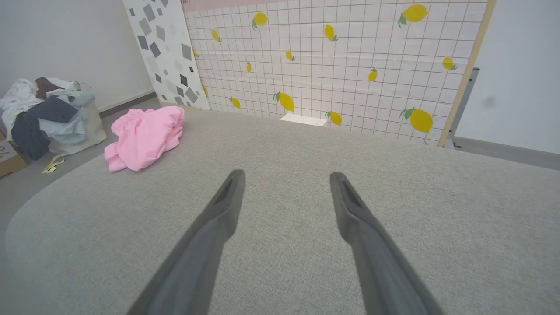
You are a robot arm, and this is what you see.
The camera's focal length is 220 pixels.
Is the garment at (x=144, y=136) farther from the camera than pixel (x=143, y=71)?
Nope

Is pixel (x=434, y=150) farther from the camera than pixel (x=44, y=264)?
Yep

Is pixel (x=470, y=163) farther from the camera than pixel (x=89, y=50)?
Nope

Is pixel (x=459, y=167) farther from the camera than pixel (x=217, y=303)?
Yep

